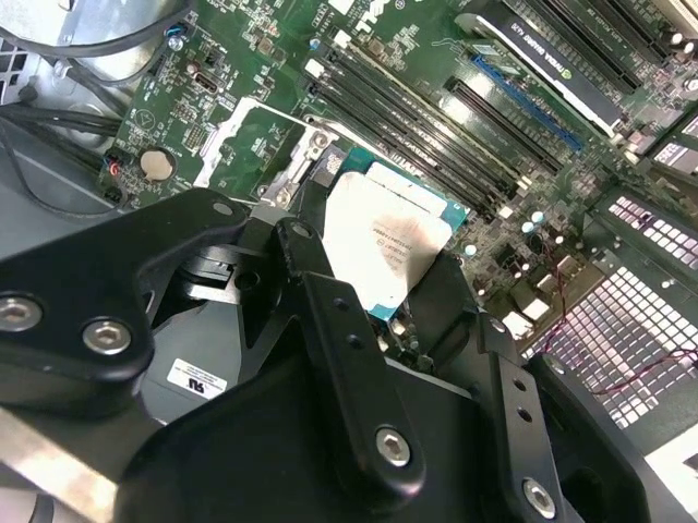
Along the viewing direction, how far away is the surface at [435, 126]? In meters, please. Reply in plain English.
0.269 meters or so.
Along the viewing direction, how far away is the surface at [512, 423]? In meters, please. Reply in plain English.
0.083 meters or so.
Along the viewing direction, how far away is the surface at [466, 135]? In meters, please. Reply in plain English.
0.272 meters or so.
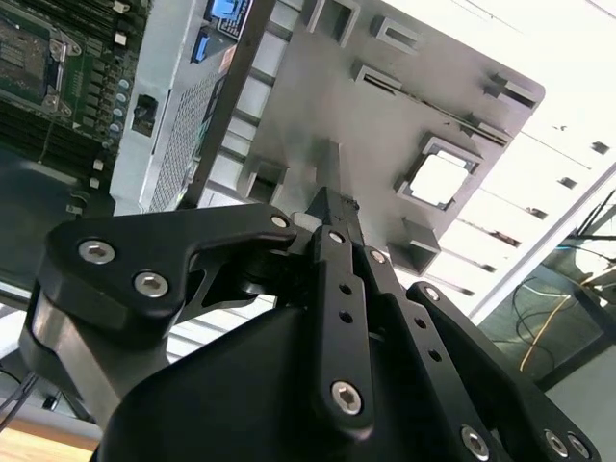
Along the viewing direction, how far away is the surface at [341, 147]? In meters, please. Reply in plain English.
0.356 meters or so.
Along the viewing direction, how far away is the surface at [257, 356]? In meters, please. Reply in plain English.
0.074 meters or so.
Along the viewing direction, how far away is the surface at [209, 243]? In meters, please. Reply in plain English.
0.093 meters or so.
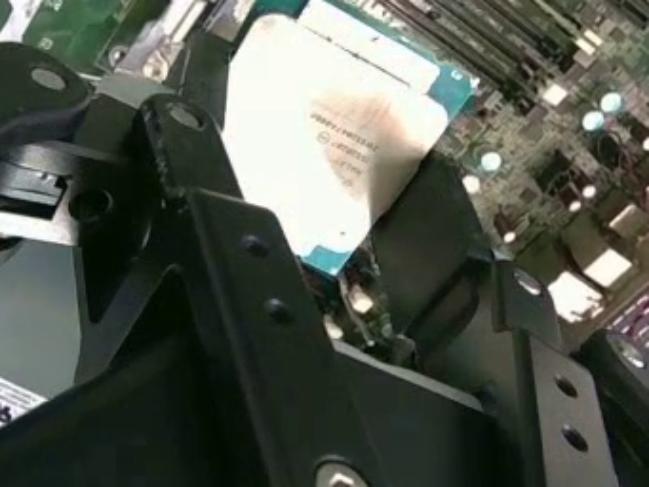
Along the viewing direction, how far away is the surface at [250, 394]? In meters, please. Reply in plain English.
0.071 meters or so.
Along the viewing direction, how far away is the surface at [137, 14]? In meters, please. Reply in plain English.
0.264 meters or so.
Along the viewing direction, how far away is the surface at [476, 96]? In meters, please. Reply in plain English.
0.293 meters or so.
